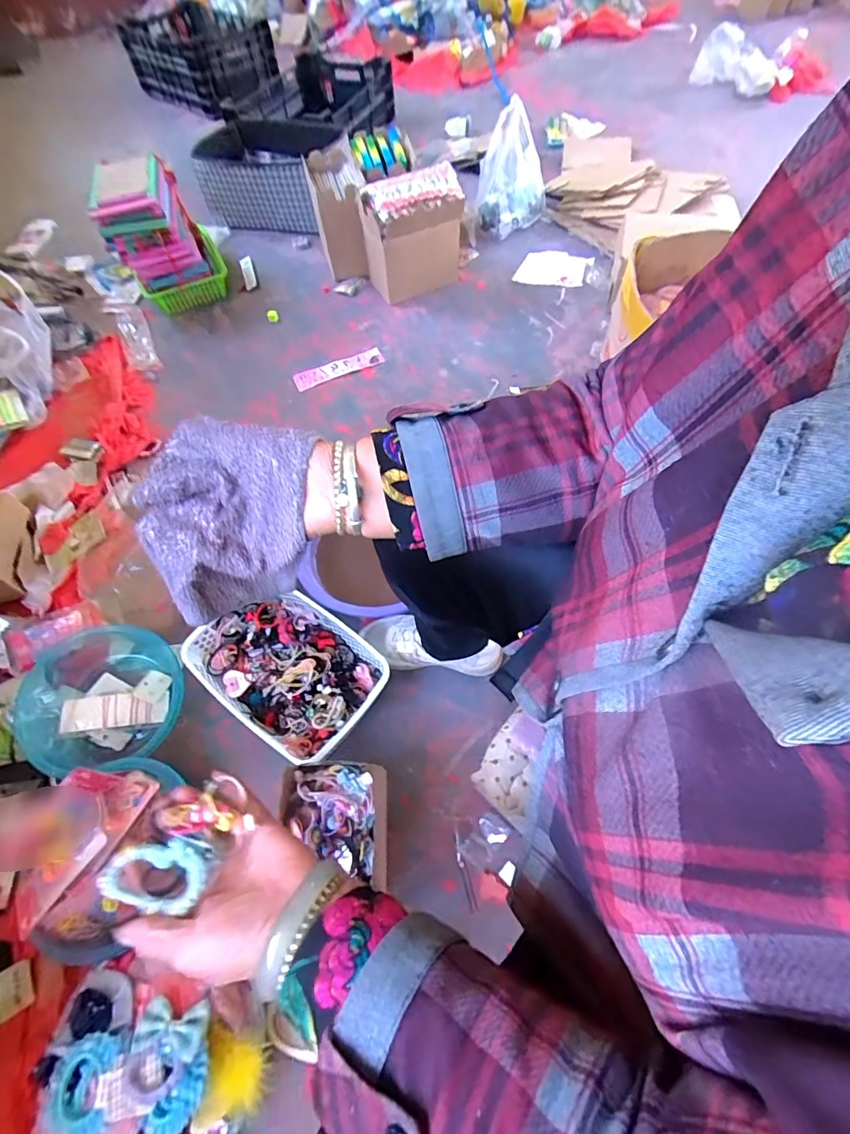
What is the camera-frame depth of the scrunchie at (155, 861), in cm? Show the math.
Edges: (97, 878), (210, 878)
Physical size across the view ≈ 7.5 cm
Size in the image = 210 - 97 = 113 px
Focal length ≈ 450 px
Distance = focal length · physical size / size in the image = 450 · 7.5 / 113 = 29.9 cm
